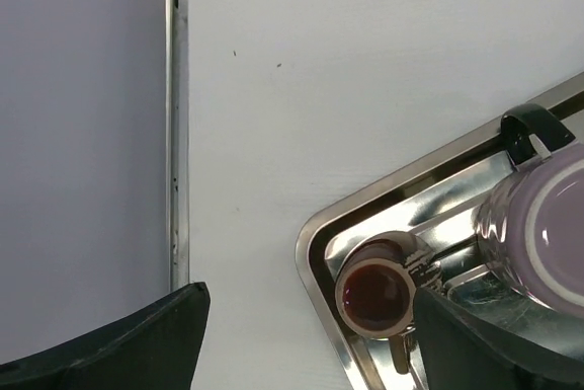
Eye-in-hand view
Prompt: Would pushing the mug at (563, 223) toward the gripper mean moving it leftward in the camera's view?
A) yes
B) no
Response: A

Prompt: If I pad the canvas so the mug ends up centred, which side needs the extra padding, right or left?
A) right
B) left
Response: A

